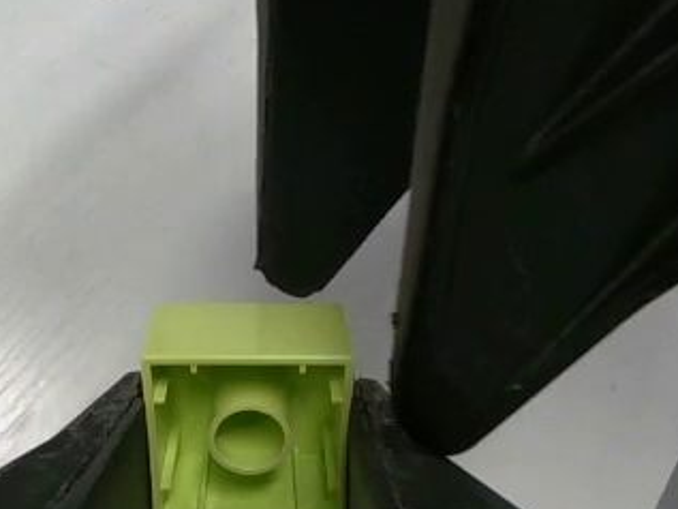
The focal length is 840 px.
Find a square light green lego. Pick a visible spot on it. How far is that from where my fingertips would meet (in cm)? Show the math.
Where the fingertips would meet: pixel (253, 397), depth ≈ 14.9 cm
Square light green lego: pixel (244, 381), depth ≈ 12.8 cm
Forward = object depth − fingertip depth = 12.8 − 14.9 = -2.1 cm
Right of the fingertips ≈ -0.1 cm
Down from the fingertips ≈ -0.5 cm
Total distance = √(forward² + right² + down²) = √((-2.1)² + (-0.1)² + (-0.5)²) = 2.2 cm
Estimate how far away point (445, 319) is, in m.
0.09
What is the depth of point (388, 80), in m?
0.15
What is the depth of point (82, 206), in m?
0.29
